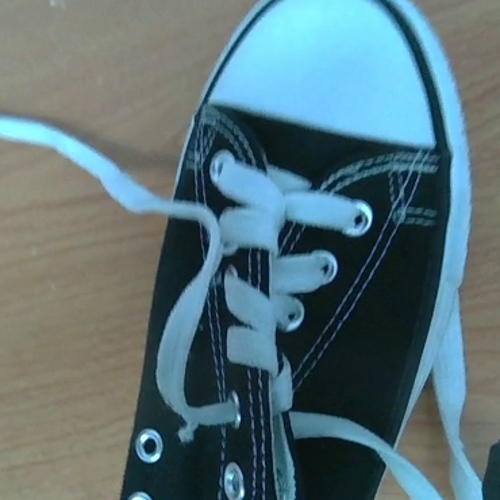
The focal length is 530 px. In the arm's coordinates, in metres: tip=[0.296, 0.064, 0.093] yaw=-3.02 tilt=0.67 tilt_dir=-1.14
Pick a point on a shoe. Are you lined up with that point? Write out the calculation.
Shoe: at (306, 316)
Going straight down, the gripper lands at: (268, 431)
Error right in the picture ≈ 0.006 m
Error up in the picture ≈ 0.028 m
Picture right, in the arm's axes = (cos(yaw), sin(yaw)) = (cos(-3.02), sin(-3.02)) = (-0.993, -0.121)
Picture up, in the arm's axes = (-sin(yaw), cos(yaw)) = (0.121, -0.993)
Move = error right * picture right + error up * picture up = 0.006 * (-0.993, -0.121) + 0.028 * (0.121, -0.993) = (-0.003, -0.029) m
New position = tip + move = (0.296, 0.064) + (-0.003, -0.029) = (0.293, 0.035) m
Length of the move = sqrt((-0.003)^2 + (-0.029)^2) = 0.029 m
Lined up (within 0.02 m)? 0.029 >= 0.02, so no
